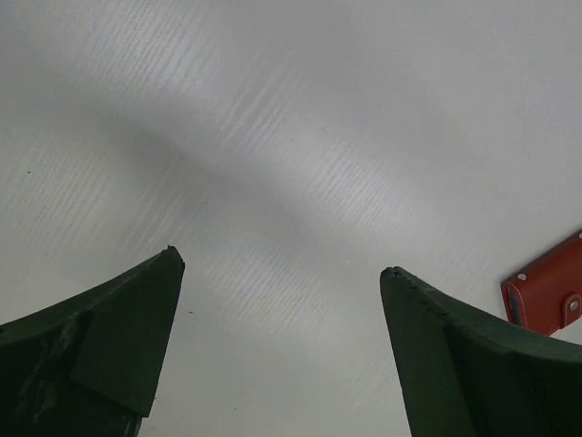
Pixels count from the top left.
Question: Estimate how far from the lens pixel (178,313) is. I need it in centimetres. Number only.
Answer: 24.5

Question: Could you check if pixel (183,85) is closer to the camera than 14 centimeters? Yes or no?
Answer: No.

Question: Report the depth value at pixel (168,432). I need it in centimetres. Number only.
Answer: 26.7

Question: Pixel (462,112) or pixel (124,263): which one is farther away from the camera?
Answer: pixel (462,112)

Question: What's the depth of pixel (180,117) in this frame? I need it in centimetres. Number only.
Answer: 21.3

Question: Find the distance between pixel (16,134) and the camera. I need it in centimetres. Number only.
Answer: 19.1

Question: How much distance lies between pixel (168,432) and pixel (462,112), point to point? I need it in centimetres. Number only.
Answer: 31.6

